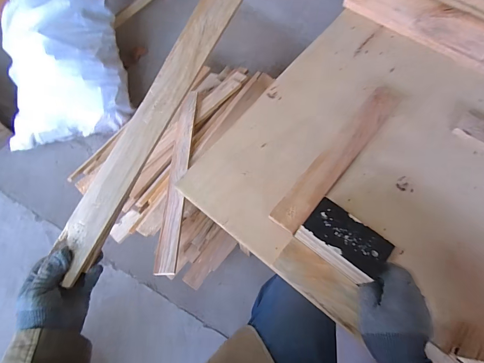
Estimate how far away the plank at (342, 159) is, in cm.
55.2
